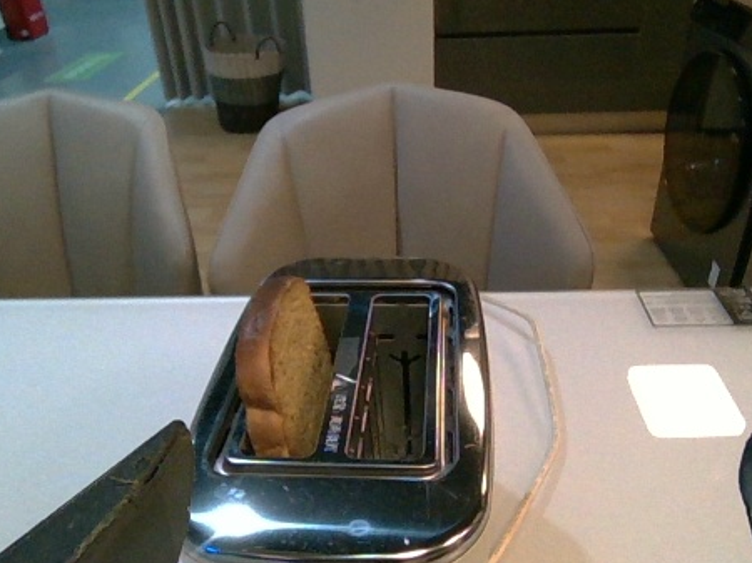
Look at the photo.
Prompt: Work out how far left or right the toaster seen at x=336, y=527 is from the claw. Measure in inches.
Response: left: 1.6

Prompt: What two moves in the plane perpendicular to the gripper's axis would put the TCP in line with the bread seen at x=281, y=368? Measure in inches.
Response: left: 2.9; down: 5.0

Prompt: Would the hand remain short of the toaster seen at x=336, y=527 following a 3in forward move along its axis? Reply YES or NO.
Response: YES

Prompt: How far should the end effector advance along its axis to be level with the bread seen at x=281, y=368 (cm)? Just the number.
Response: 19.6

